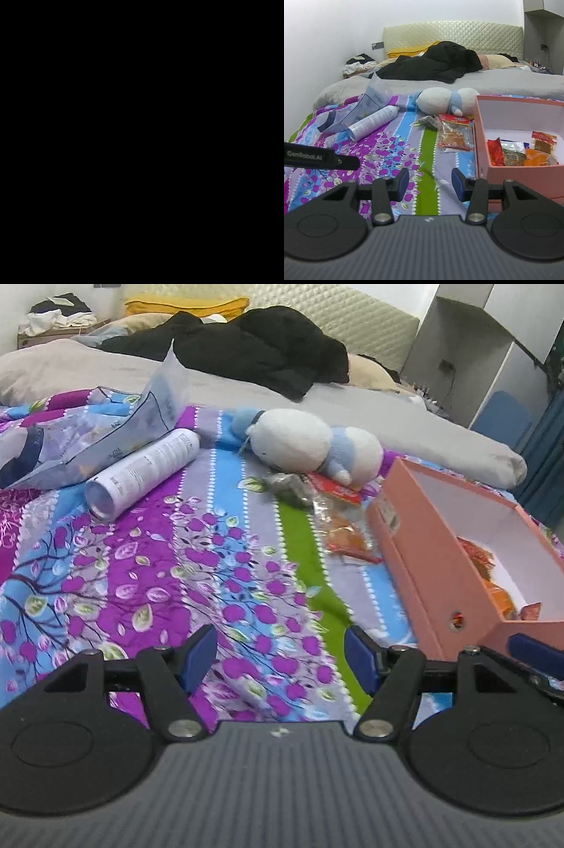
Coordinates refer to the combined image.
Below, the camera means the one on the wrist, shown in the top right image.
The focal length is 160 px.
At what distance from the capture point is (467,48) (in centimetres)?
166.4

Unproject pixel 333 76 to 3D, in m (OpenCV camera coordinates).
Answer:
(-1.041, -0.708, 1.520)

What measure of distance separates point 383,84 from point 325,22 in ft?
5.01

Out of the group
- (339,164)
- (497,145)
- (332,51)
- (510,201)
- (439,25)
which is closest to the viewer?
(510,201)

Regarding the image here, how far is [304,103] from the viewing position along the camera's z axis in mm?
1135

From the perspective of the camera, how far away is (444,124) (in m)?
0.49

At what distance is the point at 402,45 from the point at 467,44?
0.81 metres

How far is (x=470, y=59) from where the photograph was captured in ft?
2.89

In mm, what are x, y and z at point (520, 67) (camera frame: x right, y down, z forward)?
(753, -559, 989)

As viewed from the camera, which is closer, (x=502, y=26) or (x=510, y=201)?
(x=510, y=201)

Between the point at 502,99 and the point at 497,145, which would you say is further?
the point at 502,99

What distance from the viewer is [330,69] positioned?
4.755 feet

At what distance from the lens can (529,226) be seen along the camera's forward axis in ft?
0.14

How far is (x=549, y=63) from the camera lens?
1.47m

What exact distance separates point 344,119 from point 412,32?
5.542 ft

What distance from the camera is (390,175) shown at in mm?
369

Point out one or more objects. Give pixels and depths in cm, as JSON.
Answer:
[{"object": "grey duvet", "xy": [513, 84], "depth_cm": 68.1}, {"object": "quilted headboard", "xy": [449, 35], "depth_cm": 161.6}, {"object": "small crumpled grey-green wrapper", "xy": [429, 121], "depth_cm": 51.2}, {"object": "pink cardboard box", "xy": [541, 174], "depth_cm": 19.0}, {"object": "black garment", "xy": [434, 62], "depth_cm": 84.1}, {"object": "white spray can", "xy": [373, 122], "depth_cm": 53.6}]

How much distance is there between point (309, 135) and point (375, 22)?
6.353 ft
